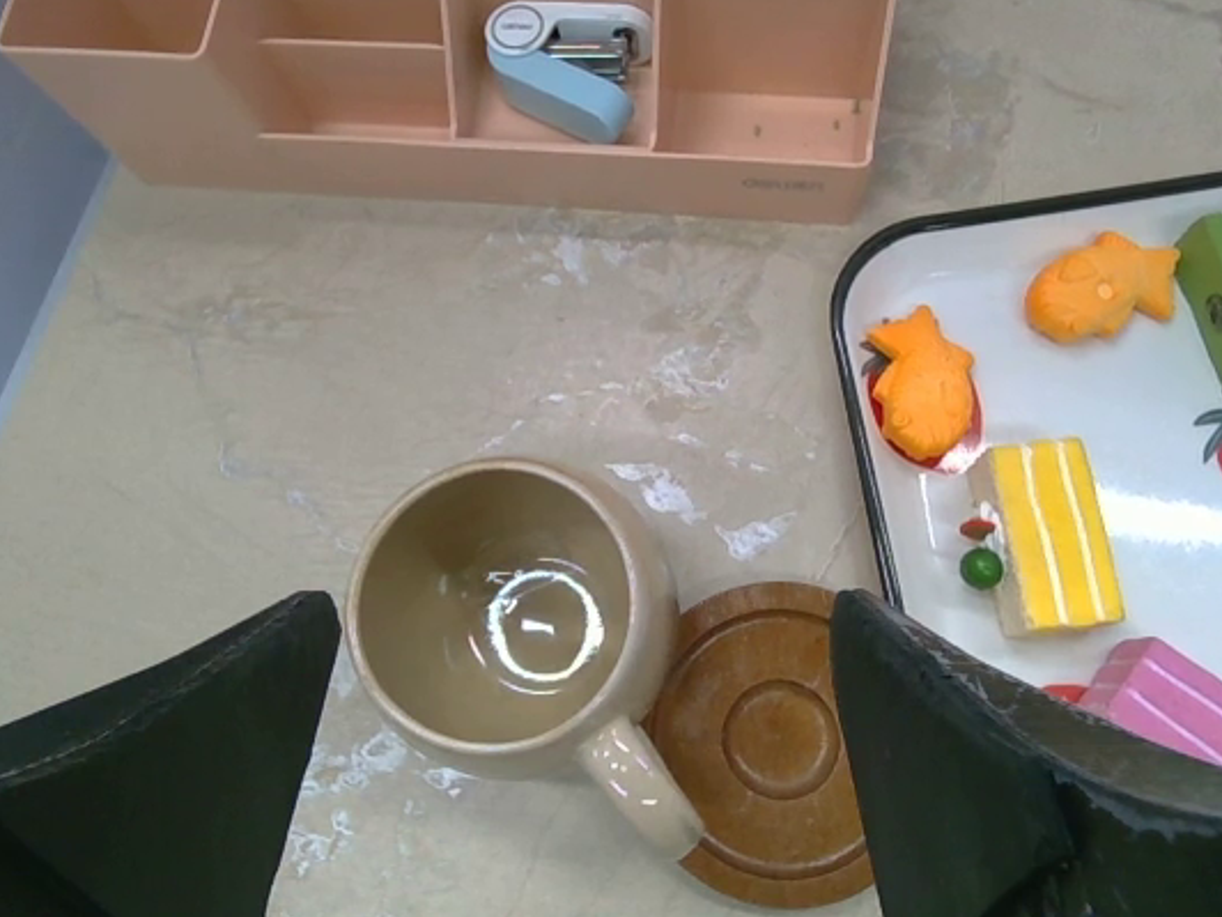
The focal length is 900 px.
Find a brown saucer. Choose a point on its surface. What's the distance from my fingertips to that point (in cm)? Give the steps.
Where the fingertips would meet: at (580, 611), depth ≈ 14.8 cm
Brown saucer: at (743, 722), depth ≈ 31.7 cm
Ahead = object depth - fingertip depth = 31.7 - 14.8 = 16.9 cm
Right of the fingertips ≈ 4.8 cm
Down from the fingertips ≈ 6.8 cm
Straight-line distance = sqrt(ahead^2 + right^2 + down^2) = sqrt(16.9^2 + 4.8^2 + 6.8^2) = 18.8 cm
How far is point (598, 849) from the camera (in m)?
0.316
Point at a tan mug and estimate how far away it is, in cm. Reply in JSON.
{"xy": [513, 612], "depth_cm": 32.8}
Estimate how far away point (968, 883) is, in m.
0.090
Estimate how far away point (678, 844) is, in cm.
25.1
